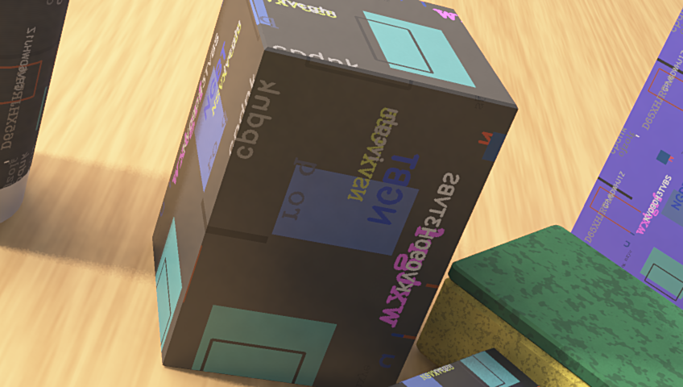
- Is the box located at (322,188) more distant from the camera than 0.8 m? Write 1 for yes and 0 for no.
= 0
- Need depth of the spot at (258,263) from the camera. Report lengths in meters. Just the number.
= 0.344
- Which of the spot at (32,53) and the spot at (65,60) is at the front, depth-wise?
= spot at (32,53)
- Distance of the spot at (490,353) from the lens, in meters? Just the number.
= 0.375
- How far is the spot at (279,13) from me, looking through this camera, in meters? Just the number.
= 0.333
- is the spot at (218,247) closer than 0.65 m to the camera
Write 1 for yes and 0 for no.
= 1
